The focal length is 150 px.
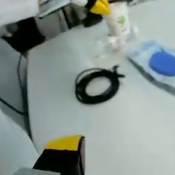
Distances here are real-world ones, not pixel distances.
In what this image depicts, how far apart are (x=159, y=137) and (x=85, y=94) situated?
19.1cm

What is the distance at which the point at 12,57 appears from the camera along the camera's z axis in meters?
0.575

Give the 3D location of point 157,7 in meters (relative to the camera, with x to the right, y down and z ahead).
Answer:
(0.349, -0.422, 0.671)

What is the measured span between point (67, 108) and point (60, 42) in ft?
1.317

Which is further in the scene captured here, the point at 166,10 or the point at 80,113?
the point at 166,10

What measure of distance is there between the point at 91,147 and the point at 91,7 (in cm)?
28.8

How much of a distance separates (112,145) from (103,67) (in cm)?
23.4

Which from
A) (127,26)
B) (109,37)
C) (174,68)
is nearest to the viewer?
(174,68)

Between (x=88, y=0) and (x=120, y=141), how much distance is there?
29.4cm

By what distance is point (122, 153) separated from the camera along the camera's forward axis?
9.63 inches

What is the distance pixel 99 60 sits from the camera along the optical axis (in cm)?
46.5

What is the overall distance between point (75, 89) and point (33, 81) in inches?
7.76

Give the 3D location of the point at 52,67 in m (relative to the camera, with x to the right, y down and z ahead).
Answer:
(-0.122, -0.068, 0.531)

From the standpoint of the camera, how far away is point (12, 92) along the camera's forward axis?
17.24 inches

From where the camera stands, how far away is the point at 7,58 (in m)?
0.531

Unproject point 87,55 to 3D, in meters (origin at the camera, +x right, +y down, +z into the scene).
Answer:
(-0.001, -0.107, 0.511)

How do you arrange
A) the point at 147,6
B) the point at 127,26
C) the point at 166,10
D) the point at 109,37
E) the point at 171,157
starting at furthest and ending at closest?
the point at 147,6, the point at 166,10, the point at 109,37, the point at 127,26, the point at 171,157

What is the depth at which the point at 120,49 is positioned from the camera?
473mm

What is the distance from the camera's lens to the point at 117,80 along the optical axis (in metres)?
0.362

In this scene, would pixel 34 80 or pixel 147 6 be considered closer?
pixel 34 80

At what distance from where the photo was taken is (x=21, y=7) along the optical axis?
0.300 m

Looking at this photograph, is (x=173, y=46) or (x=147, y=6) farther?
(x=147, y=6)

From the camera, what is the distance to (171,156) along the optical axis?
0.206 metres
